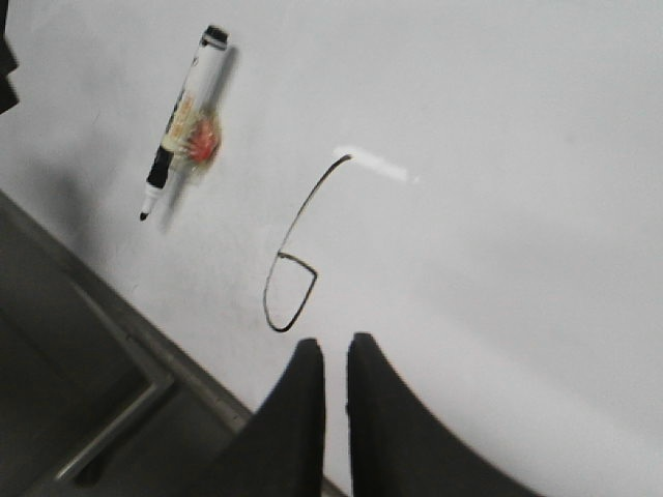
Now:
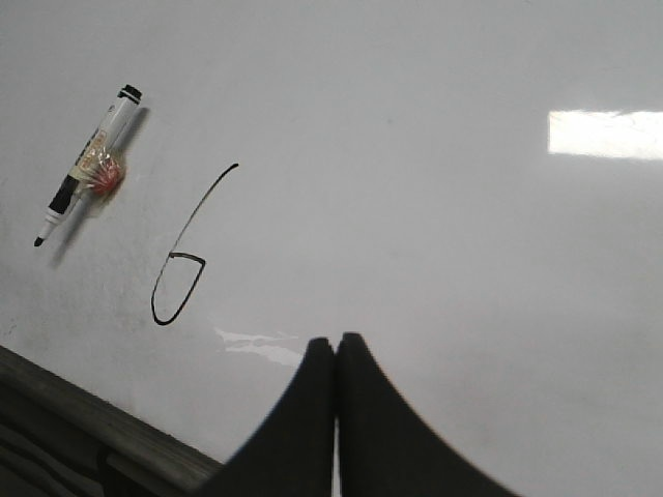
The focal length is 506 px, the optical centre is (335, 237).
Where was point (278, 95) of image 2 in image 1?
[401, 62]
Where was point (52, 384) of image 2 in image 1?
[179, 358]
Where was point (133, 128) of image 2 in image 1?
[222, 76]
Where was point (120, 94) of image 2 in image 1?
[203, 41]
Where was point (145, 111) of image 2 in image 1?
[234, 52]
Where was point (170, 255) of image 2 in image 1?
[279, 254]
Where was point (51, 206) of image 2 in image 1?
[149, 180]
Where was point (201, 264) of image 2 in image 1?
[313, 275]
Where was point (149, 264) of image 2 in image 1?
[257, 258]
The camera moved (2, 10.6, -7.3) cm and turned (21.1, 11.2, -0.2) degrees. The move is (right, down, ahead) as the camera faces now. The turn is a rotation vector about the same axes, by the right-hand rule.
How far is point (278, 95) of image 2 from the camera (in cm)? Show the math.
In image 1: (401, 62)
Lens distortion: small
Without the rotation = (401, 62) rotated by (-21.1, -11.2, 0.2) degrees = (300, 256)
Shift in y = 256 - 95 = 161 px
Pixels from centre = 256 - 237 = 19 px
Depth = (focal length · move down - pixels from centre · move ahead) / shift = (506 · 10.6 - 19 · (-7.3)) / 161 = (5363.6 - (-138.7)) / 161 = 5502.3 / 161 = 34.2 cm
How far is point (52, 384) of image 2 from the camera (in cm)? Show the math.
In image 1: (179, 358)
Lens distortion: small
Without the rotation = (179, 358) rotated by (-21.1, -11.2, 0.2) degrees = (16, 610)
Shift in y = 610 - 384 = 226 px
Pixels from centre = 610 - 237 = 373 px
Depth = (focal length · move down - pixels from centre · move ahead) / shift = (506 · 10.6 - 373 · (-7.3)) / 226 = (5363.6 - (-2722.9)) / 226 = 8086.5 / 226 = 35.8 cm
